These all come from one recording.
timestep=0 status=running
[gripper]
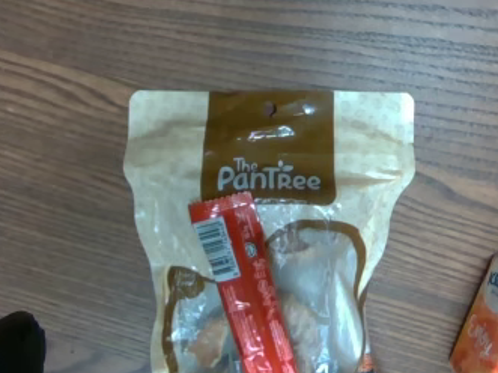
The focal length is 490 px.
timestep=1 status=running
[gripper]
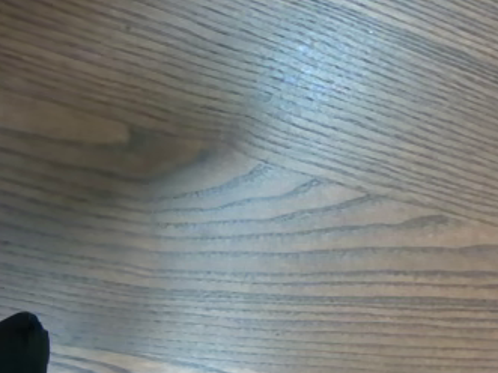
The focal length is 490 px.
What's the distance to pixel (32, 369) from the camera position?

3.7in

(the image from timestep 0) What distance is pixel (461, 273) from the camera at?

11.0in

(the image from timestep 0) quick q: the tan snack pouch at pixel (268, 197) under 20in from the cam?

yes

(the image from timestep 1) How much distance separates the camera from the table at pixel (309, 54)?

9.8in

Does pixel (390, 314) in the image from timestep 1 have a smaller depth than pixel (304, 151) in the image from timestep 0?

no

